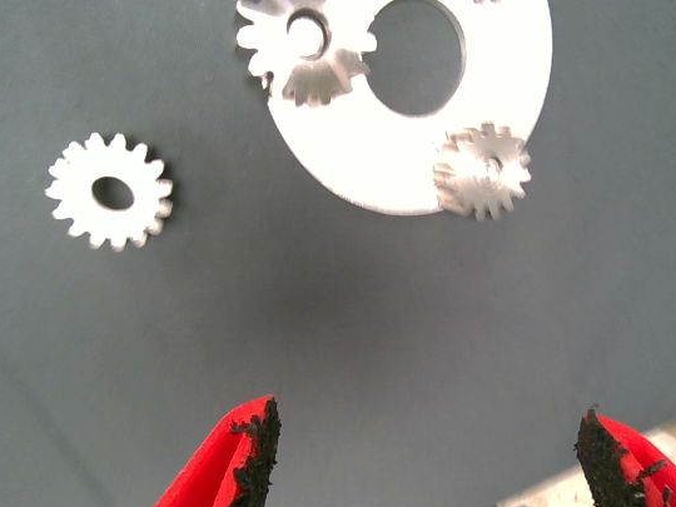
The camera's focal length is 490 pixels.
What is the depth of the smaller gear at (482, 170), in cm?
21.8
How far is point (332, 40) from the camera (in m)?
0.209
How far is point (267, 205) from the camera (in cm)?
23.3
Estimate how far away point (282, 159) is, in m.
0.227
